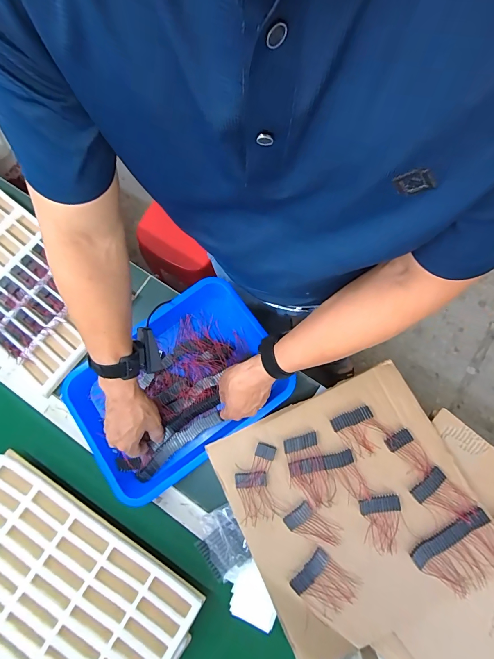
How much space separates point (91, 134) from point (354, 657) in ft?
2.33

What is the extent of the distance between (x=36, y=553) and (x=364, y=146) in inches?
27.60

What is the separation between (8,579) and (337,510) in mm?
528

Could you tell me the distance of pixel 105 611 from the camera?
50.4 cm

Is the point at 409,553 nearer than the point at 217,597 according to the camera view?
Yes

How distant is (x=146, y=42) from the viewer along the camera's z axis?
16.9 centimetres

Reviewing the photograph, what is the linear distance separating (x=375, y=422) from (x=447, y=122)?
471mm

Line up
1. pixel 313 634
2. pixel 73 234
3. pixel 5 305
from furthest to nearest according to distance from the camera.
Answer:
pixel 5 305 > pixel 313 634 > pixel 73 234

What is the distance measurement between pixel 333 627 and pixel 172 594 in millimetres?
247

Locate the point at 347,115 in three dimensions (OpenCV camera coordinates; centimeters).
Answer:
(5.5, -11.6, 17.7)

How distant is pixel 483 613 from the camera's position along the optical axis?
476mm

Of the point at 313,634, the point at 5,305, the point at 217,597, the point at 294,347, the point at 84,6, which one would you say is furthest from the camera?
the point at 5,305

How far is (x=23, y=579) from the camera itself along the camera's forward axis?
1.676 feet

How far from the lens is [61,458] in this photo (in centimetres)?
65.7

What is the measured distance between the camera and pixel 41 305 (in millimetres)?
658

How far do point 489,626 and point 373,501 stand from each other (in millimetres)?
223

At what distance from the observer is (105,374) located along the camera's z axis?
448 millimetres

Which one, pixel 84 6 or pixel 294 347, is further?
pixel 294 347

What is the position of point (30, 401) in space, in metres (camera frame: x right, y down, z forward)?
(-0.410, 0.135, 0.619)

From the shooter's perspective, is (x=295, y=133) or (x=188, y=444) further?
(x=188, y=444)

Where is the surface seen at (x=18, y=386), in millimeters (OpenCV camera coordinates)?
(-438, 110, 627)

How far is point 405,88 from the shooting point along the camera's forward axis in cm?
15.8

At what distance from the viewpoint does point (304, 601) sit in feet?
1.62
